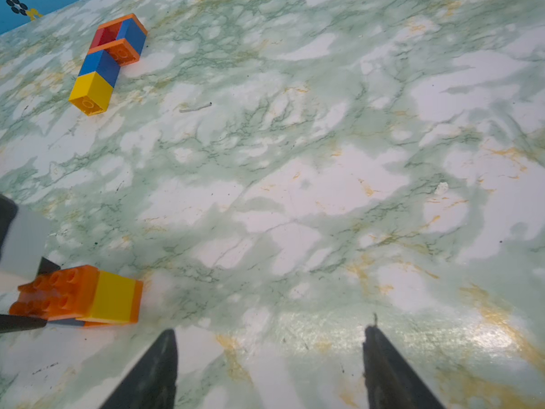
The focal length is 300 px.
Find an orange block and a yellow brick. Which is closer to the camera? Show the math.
Orange block: at (59, 295), depth ≈ 21.9 cm
Yellow brick: at (92, 91), depth ≈ 39.0 cm
Compare the depths: 21.9 < 39.0
Closer: orange block
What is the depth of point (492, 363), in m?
0.17
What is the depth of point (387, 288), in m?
0.21
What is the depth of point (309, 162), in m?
0.27
